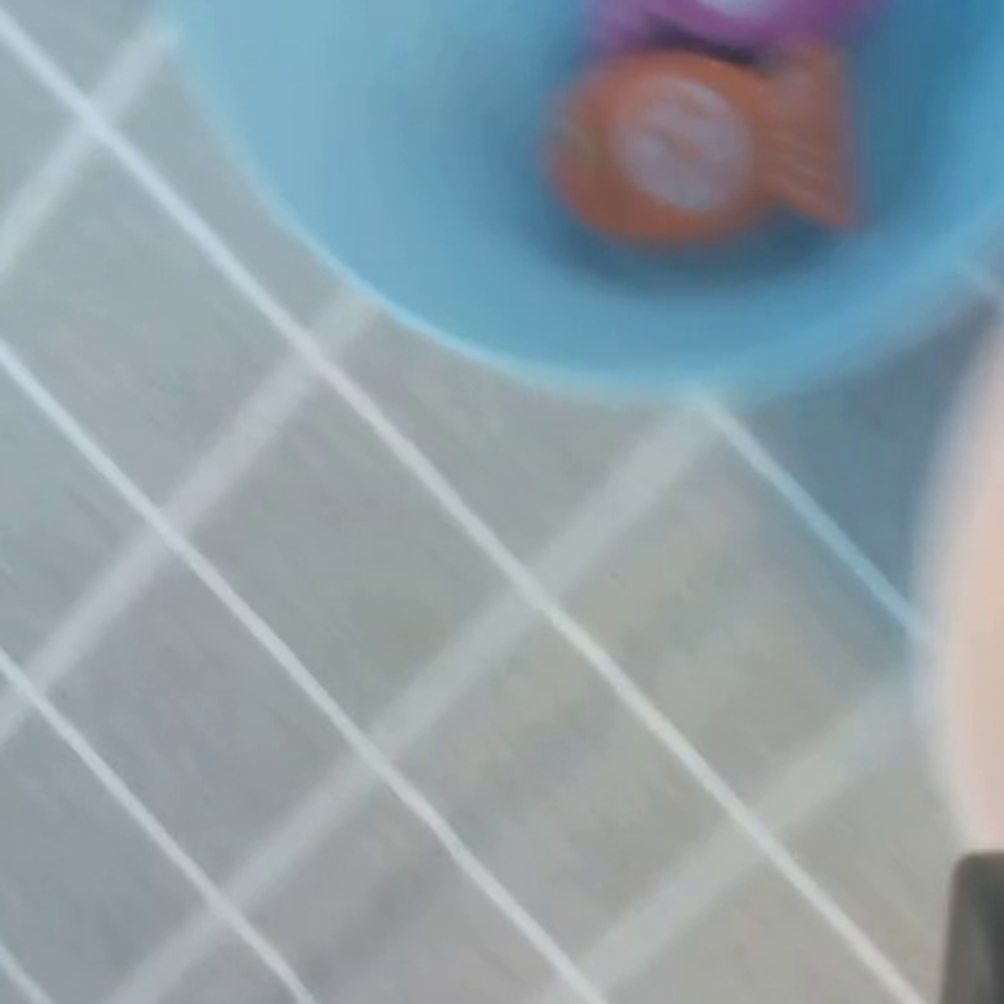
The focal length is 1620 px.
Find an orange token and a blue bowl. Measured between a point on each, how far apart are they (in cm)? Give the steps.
Orange token: pixel (680, 146), depth ≈ 21.2 cm
Blue bowl: pixel (393, 119), depth ≈ 21.3 cm
Offset across the image ≈ 3.8 cm
Depth offset = 21.3 - 21.2 = 0.1 cm
Total distance = √(offset across the image² + depth offset²) = √(3.8² + 0.1²) = 3.8 cm
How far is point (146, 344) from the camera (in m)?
0.25
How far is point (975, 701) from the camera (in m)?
0.21
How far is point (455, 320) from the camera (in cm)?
19.3
